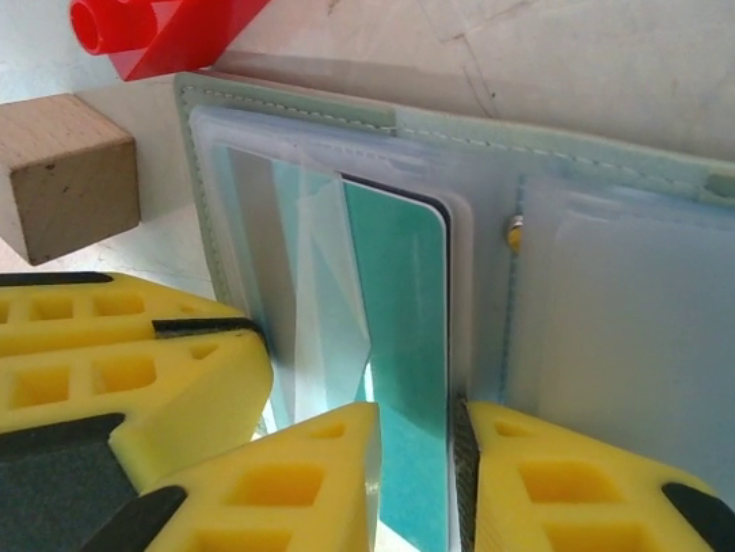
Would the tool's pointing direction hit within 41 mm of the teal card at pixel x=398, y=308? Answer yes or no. yes
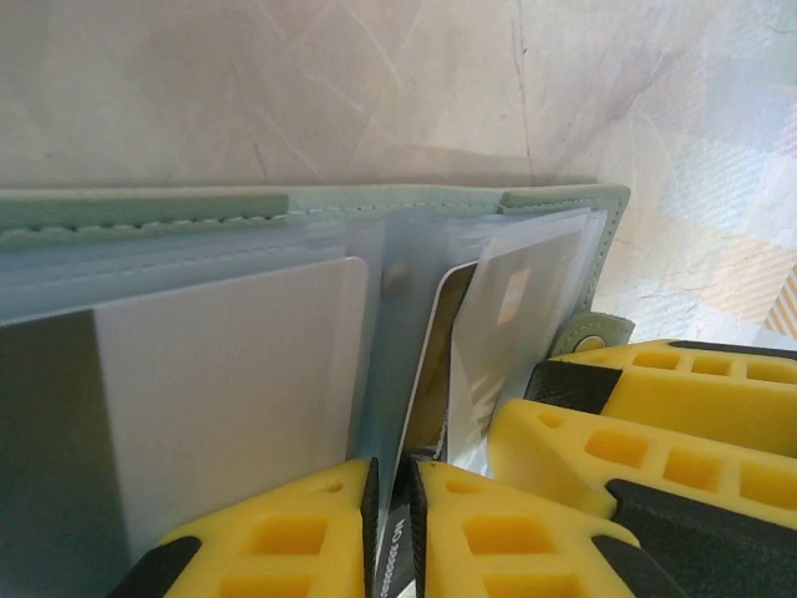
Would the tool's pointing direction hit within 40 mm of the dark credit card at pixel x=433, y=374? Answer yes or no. yes
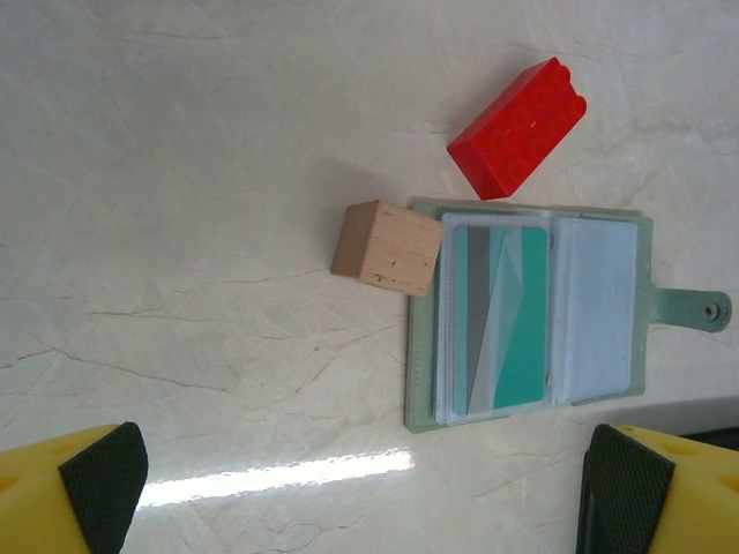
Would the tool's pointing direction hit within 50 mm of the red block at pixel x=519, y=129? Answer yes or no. no
